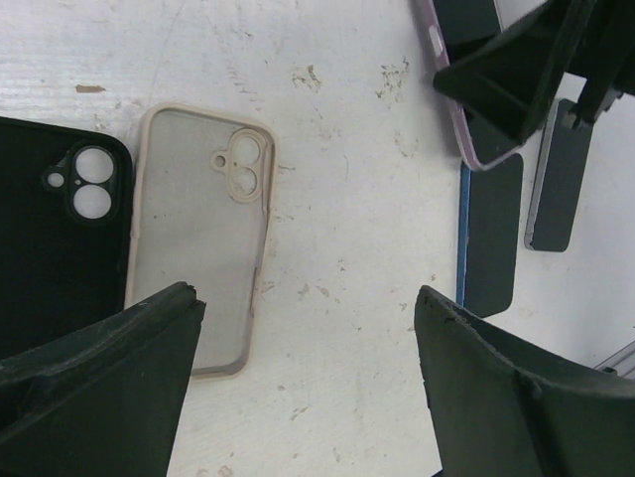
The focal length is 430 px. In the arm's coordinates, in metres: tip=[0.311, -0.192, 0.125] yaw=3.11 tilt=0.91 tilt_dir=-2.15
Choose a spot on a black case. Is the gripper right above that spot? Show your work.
Black case: pixel (27, 262)
Where the gripper would land: (199, 248)
Offset right in the picture ≈ -0.083 m
Offset up in the picture ≈ 0.000 m
Picture right, in the arm's axes = (cos(yaw), sin(yaw)) = (cos(3.11), sin(3.11)) = (-1.000, 0.032)
Picture up, in the arm's axes = (-sin(yaw), cos(yaw)) = (-0.032, -1.000)
Move = offset right × picture right + offset up × picture up = -0.083 × (-1.000, 0.032) + 0.000 × (-0.032, -1.000) = (0.083, -0.003) m
Target = tip + move = (0.311, -0.192) + (0.083, -0.003) = (0.394, -0.195) m
Distance to move = √(0.083² + (-0.003)²) = 0.083 m
Lined up (within 0.02 m)? 0.083 ≥ 0.02, so no
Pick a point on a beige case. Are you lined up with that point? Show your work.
Beige case: pixel (207, 151)
Where the gripper would land: (199, 248)
Offset right in the picture ≈ 0.005 m
Offset up in the picture ≈ 0.053 m
Picture right, in the arm's axes = (cos(yaw), sin(yaw)) = (cos(3.11), sin(3.11)) = (-1.000, 0.032)
Picture up, in the arm's axes = (-sin(yaw), cos(yaw)) = (-0.032, -1.000)
Move = offset right × picture right + offset up × picture up = 0.005 × (-1.000, 0.032) + 0.053 × (-0.032, -1.000) = (-0.007, -0.053) m
Target = tip + move = (0.311, -0.192) + (-0.007, -0.053) = (0.304, -0.245) m
Distance to move = √((-0.007)² + (-0.053)²) = 0.053 m
Lined up (within 0.02 m)? 0.053 ≥ 0.02, so no
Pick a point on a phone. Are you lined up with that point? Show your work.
Phone: pixel (564, 149)
Where the gripper would land: (199, 248)
Offset right in the picture ≈ 0.354 m
Offset up in the picture ≈ 0.067 m
Picture right, in the arm's axes = (cos(yaw), sin(yaw)) = (cos(3.11), sin(3.11)) = (-1.000, 0.032)
Picture up, in the arm's axes = (-sin(yaw), cos(yaw)) = (-0.032, -1.000)
Move = offset right × picture right + offset up × picture up = 0.354 × (-1.000, 0.032) + 0.067 × (-0.032, -1.000) = (-0.356, -0.056) m
Target = tip + move = (0.311, -0.192) + (-0.356, -0.056) = (-0.045, -0.248) m
Distance to move = √((-0.356)² + (-0.056)²) = 0.360 m
Lined up (within 0.02 m)? 0.360 ≥ 0.02, so no
